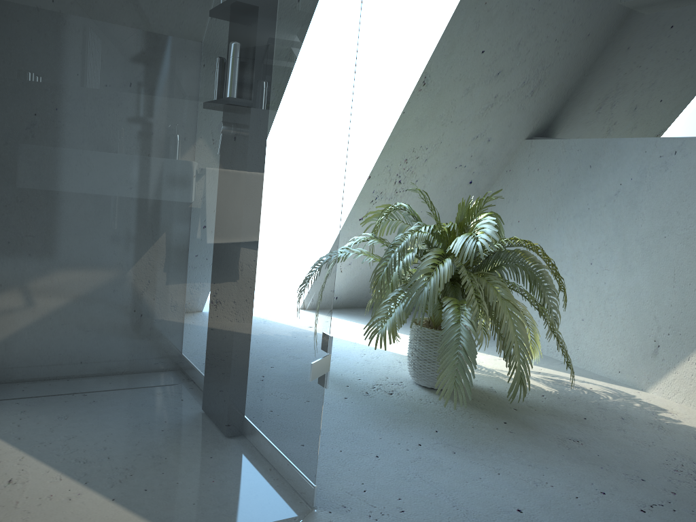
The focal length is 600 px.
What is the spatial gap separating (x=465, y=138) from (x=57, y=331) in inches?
117

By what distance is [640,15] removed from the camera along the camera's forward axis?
3125mm

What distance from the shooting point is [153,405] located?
36.8 inches

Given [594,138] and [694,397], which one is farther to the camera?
[594,138]

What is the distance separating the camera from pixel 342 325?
3704 mm

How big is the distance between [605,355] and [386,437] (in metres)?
1.60

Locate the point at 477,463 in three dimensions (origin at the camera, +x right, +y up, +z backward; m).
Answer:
(0.42, -0.66, -1.96)

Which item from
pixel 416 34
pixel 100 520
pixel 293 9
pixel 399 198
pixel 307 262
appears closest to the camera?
pixel 100 520

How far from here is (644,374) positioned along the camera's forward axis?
294 cm

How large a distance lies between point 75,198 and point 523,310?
8.11 feet

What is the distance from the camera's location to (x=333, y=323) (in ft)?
12.2

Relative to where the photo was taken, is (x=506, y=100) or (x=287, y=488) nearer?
(x=287, y=488)

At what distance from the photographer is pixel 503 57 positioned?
10.1ft

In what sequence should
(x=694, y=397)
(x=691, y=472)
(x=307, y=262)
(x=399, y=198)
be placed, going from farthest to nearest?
(x=399, y=198) → (x=694, y=397) → (x=691, y=472) → (x=307, y=262)

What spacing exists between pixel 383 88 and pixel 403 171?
1.56 ft

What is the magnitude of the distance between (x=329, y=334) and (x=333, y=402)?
36.7 inches

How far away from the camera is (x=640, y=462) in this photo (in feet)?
6.85

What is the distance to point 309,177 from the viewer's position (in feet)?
4.27

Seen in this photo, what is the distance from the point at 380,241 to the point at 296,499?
138 cm

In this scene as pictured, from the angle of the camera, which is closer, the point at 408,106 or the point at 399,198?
the point at 408,106

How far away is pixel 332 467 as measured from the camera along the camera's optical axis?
1.83 m

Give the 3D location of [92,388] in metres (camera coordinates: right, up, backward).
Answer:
(-0.34, -0.17, -0.81)

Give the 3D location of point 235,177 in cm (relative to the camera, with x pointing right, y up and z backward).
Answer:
(-20, 15, -105)
